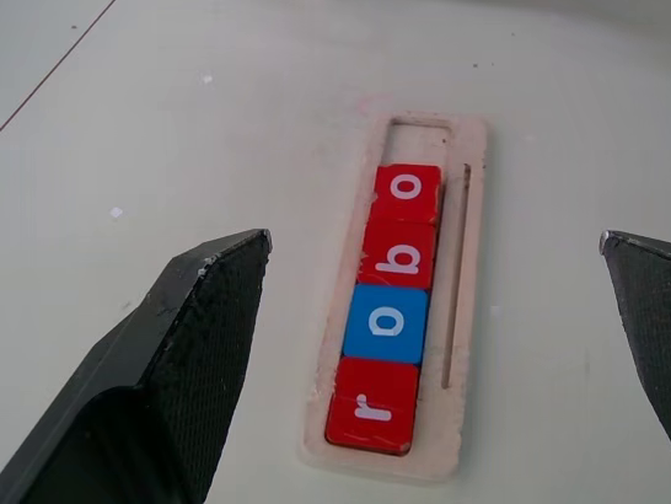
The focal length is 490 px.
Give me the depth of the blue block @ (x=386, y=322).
The camera is 19.6 cm from the blue block @ (x=386, y=322).

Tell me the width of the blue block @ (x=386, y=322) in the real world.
Maybe 3.1 cm.

